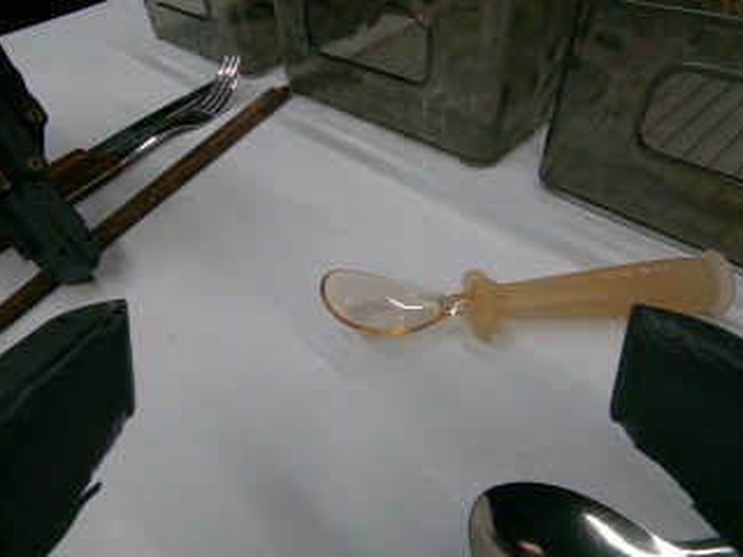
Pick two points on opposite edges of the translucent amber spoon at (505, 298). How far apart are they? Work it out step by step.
True span ≈ 12.8 cm
Endpoints: (329, 308), (732, 287)
Span in the image = √((732 − 329)² + (308 − 287)²) = 404 px
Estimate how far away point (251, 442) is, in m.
0.153
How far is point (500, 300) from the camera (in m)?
0.168
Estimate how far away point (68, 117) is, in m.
0.333
